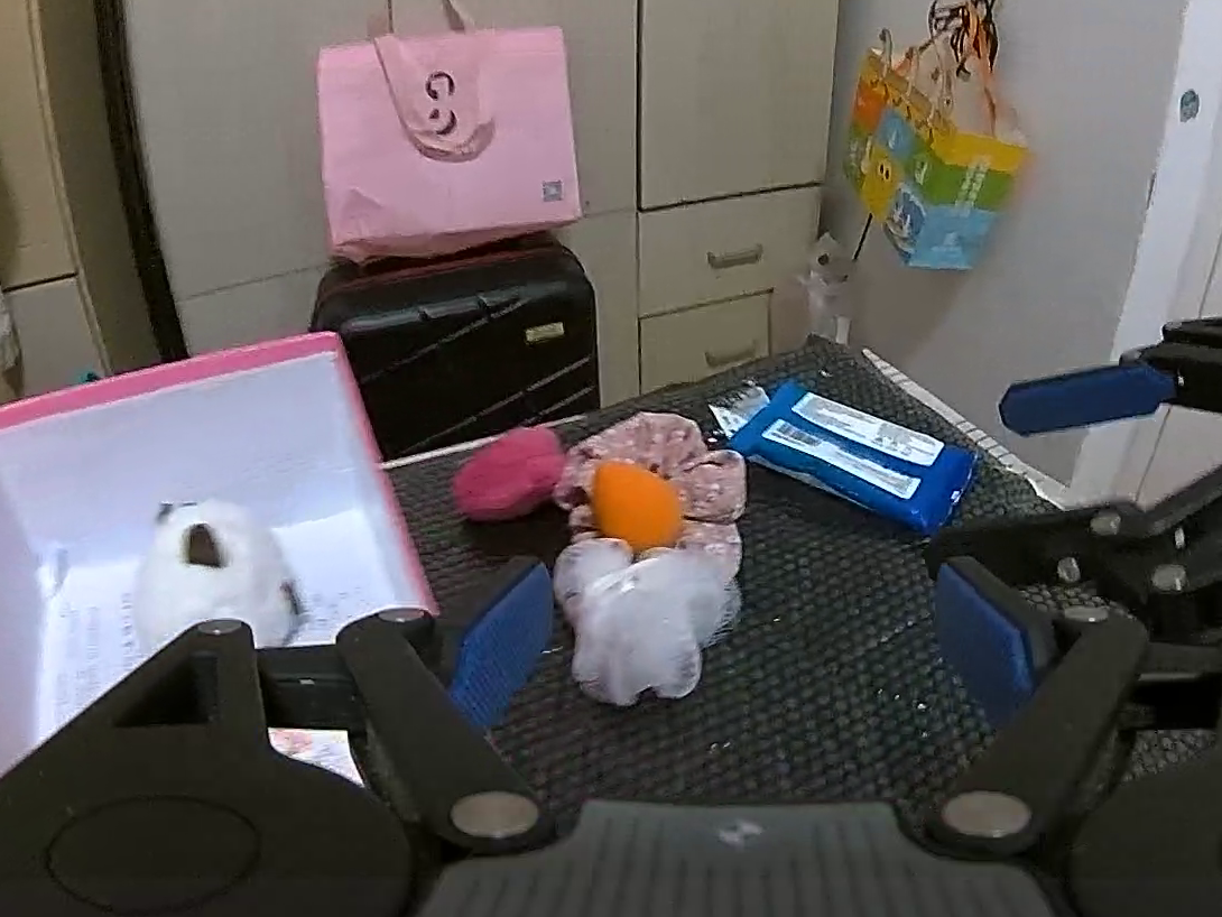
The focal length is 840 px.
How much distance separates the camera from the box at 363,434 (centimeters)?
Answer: 30.7 centimeters.
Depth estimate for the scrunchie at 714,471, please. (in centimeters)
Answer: 42.2 centimeters.
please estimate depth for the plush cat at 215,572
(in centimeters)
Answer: 28.4 centimeters.
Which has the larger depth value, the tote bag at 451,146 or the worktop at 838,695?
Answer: The tote bag.
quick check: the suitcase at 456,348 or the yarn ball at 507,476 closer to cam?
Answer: The yarn ball.
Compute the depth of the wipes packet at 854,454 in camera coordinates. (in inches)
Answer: 18.4 inches.
